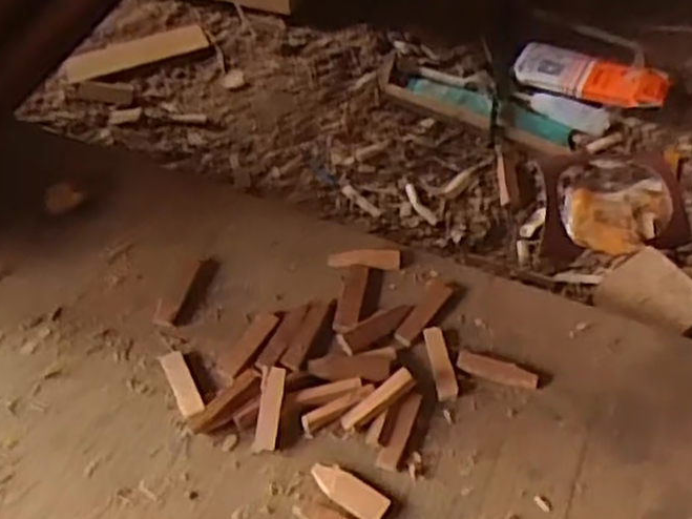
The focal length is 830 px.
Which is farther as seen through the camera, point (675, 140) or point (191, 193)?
point (675, 140)

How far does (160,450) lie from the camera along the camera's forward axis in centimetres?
47.8

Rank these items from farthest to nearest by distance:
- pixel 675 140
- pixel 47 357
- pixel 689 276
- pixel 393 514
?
pixel 675 140 > pixel 689 276 > pixel 47 357 > pixel 393 514

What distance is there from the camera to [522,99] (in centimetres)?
69.0

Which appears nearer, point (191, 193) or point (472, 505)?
point (472, 505)

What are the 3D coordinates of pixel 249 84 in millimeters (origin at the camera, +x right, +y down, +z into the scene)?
(-80, -144, 690)

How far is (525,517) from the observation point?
1.479ft

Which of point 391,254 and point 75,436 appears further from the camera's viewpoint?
point 391,254

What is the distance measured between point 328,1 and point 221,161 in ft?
0.71

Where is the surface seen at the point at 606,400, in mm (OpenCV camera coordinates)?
(155, 84, 492)

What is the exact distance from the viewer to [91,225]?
571 millimetres

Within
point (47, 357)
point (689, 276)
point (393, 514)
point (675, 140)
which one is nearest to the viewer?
point (393, 514)

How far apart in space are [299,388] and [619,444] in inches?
7.36

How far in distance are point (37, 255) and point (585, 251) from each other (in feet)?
1.26

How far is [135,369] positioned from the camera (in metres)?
0.51

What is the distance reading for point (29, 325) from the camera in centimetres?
52.6

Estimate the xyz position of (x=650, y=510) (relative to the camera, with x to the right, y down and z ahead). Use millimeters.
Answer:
(167, 137, 453)

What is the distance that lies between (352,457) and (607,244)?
0.867 feet

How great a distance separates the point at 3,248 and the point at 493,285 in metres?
0.32

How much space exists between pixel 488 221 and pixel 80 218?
29.3 centimetres

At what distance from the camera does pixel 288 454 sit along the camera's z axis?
475 mm

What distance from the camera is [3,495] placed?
46.2 cm

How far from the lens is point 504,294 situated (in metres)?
0.54
